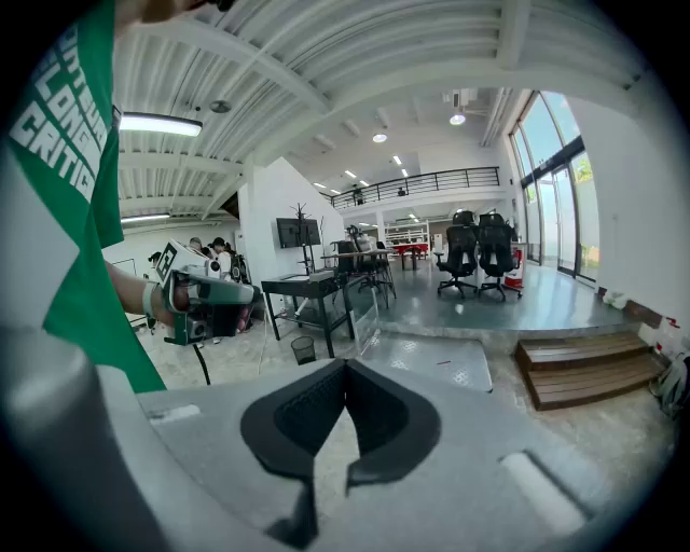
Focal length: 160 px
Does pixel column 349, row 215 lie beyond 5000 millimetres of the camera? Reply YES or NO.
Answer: YES
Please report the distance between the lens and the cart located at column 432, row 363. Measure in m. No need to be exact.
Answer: Roughly 1.13 metres
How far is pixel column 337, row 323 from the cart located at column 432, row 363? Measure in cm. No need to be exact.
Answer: Roughly 99 centimetres
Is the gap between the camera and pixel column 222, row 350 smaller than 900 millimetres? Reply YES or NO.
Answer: NO
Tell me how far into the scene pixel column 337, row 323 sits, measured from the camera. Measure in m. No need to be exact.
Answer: Roughly 1.70 metres
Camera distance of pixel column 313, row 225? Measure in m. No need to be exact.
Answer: Roughly 4.11 metres
